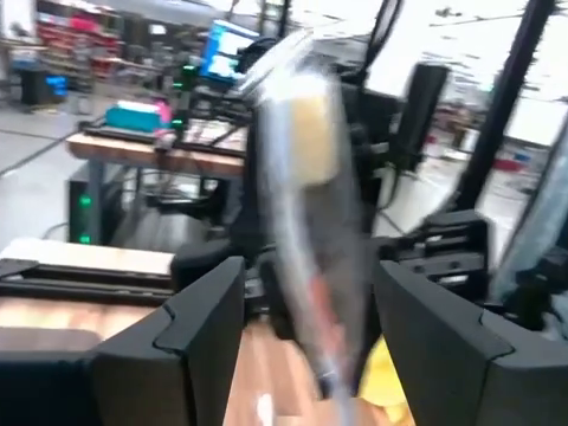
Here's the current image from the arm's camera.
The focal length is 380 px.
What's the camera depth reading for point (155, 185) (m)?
2.76
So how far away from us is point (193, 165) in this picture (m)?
1.63
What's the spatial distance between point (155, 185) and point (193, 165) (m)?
1.25
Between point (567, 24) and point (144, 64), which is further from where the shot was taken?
point (144, 64)
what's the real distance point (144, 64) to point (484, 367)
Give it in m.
5.92
